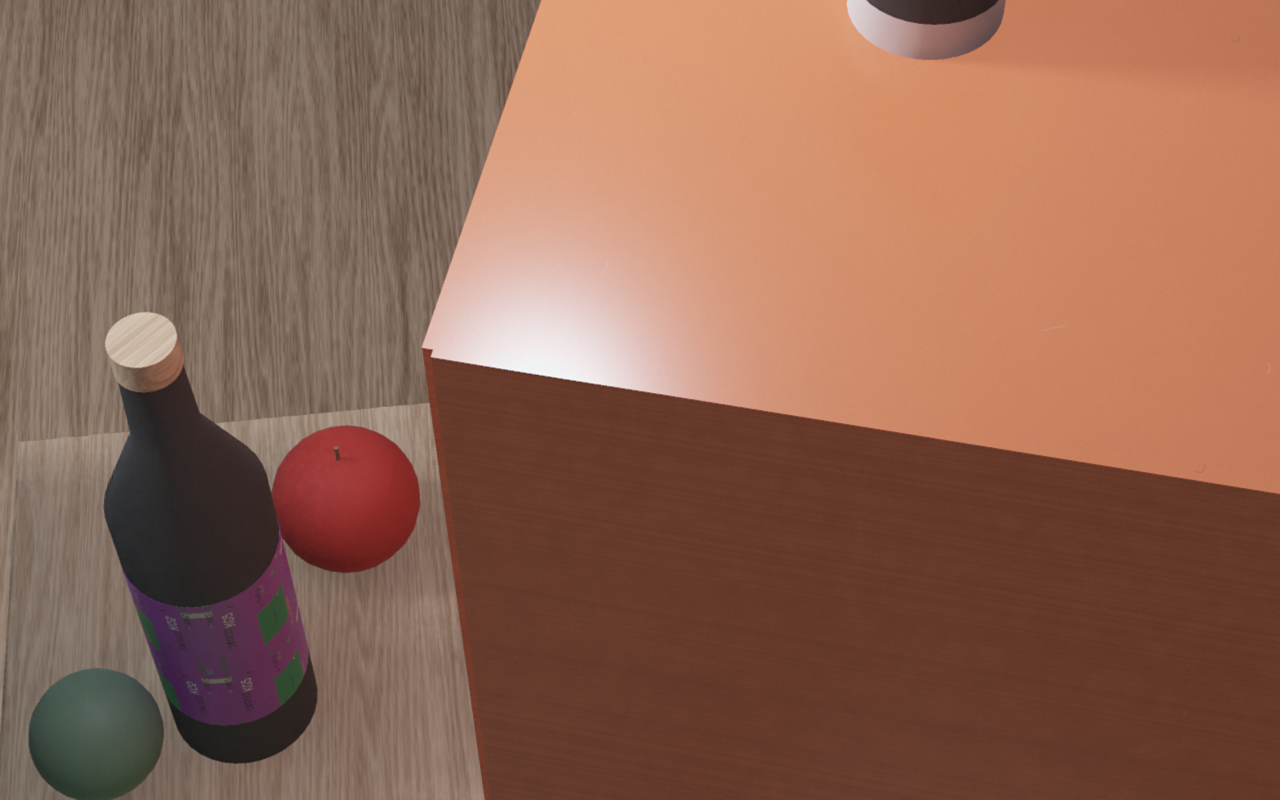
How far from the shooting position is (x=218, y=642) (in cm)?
111.2

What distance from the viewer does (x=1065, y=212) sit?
68.6cm

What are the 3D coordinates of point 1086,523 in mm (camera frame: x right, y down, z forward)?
(124, 34, 652)

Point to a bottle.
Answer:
(204,560)

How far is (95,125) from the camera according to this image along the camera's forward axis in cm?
261.6

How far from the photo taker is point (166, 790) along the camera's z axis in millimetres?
1196

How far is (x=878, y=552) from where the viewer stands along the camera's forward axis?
0.69 meters

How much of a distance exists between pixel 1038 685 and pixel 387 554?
0.58 metres

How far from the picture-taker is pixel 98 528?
1.29m

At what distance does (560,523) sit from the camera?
0.71 meters

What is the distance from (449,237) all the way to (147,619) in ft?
4.67

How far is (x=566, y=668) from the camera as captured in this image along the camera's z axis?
30.57 inches

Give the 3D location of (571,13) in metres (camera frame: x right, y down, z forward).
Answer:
(-0.022, -0.122, 0.739)

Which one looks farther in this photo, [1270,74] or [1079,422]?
[1270,74]

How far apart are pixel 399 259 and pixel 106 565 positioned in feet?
4.05

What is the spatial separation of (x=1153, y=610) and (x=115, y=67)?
217.4cm

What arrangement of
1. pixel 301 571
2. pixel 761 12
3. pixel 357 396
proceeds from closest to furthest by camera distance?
1. pixel 761 12
2. pixel 301 571
3. pixel 357 396

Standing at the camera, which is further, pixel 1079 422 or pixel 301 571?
pixel 301 571
